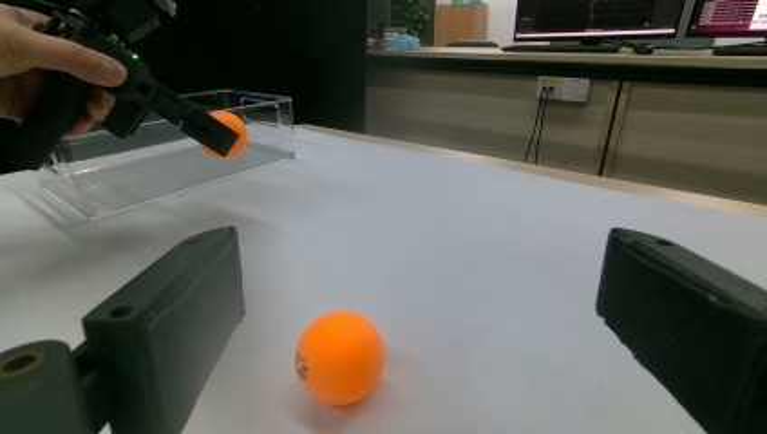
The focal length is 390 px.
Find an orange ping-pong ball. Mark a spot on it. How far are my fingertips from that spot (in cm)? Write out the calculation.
Where the fingertips would meet: at (414, 239), depth ≈ 11.2 cm
Orange ping-pong ball: at (339, 351), depth ≈ 16.1 cm
Ahead = object depth - fingertip depth = 16.1 - 11.2 = 4.9 cm
Right of the fingertips ≈ -2.7 cm
Down from the fingertips ≈ 4.9 cm
Total distance = √(ahead² + right² + down²) = √(4.9² + (-2.7)² + 4.9²) = 7.4 cm
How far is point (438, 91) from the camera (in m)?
1.711
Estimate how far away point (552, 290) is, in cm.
25.6
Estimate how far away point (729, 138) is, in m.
1.194
